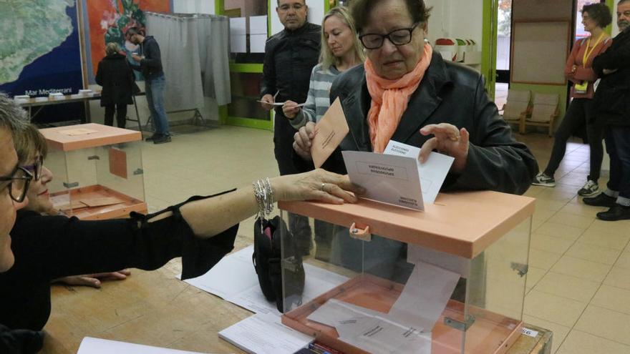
As the crow flies, the transparent ballot box near (x=95, y=171) to the orange lid of ballot box near (x=432, y=223) is 6 ft.
As the crow flies, the point at (x=386, y=291) to the small white paper slip near (x=386, y=177) is 1 ft.
As the crow flies, the point at (x=461, y=159) to the orange patterned scarf near (x=390, y=99) is 1 ft.
As the crow flies, the point at (x=364, y=284) to the point at (x=613, y=282) is 7 ft.
The depth of the point at (x=364, y=284) is 6 ft.
The transparent ballot box near (x=95, y=171) is at a depth of 11 ft.
The camera sees the small white paper slip near (x=386, y=177) at a depth of 6 ft.
Checking the orange lid of ballot box near (x=432, y=223) against the orange patterned scarf, the one with less depth is the orange lid of ballot box.
